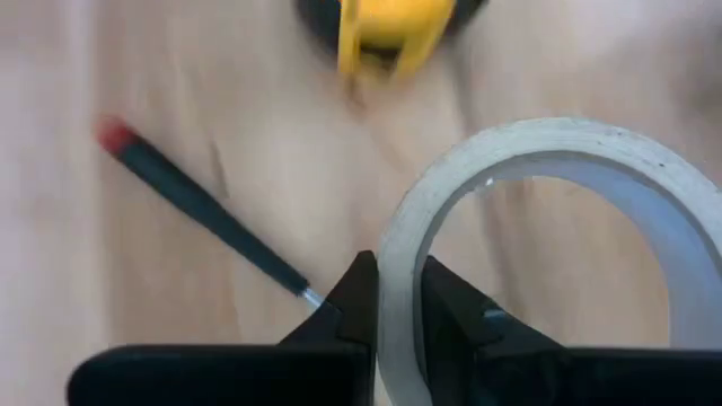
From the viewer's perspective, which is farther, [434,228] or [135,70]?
[135,70]

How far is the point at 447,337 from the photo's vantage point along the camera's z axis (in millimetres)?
73

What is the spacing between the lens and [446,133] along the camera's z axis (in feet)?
0.569

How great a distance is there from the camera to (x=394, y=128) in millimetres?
171

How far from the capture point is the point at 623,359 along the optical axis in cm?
3.5

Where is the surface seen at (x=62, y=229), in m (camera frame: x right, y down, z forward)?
(-0.122, 0.010, 0.147)

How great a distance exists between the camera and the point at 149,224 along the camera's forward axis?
0.152m

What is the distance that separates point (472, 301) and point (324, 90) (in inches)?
4.98

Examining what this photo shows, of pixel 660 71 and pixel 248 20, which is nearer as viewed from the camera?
pixel 248 20

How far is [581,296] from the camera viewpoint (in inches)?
6.64

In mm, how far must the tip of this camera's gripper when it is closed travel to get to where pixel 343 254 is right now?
54

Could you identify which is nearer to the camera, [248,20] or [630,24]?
[248,20]

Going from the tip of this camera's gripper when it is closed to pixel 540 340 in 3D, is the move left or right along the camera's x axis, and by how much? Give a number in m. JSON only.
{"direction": "right", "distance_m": 0.019}

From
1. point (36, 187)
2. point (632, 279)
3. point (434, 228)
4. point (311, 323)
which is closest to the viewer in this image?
point (311, 323)

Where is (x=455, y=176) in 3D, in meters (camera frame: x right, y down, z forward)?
(0.025, -0.008, 0.097)

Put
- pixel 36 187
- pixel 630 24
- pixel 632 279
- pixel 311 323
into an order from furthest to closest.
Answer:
pixel 630 24 > pixel 632 279 > pixel 36 187 > pixel 311 323

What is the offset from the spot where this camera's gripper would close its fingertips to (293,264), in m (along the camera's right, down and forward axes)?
(-0.040, 0.007, 0.047)

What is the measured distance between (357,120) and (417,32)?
45 mm

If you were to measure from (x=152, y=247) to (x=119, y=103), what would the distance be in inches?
2.57

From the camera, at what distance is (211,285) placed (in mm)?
151

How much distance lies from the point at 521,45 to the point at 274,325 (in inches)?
7.08

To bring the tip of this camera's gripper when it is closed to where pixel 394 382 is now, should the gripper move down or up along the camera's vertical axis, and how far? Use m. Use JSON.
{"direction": "down", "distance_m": 0.025}

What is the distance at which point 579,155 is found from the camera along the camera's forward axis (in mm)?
98

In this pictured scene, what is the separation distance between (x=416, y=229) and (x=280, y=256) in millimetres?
79

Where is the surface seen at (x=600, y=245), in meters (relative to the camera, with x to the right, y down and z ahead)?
(0.114, 0.019, 0.174)

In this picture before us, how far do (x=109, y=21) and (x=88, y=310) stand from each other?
0.414 ft

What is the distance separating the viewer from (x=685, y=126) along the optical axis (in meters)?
0.189
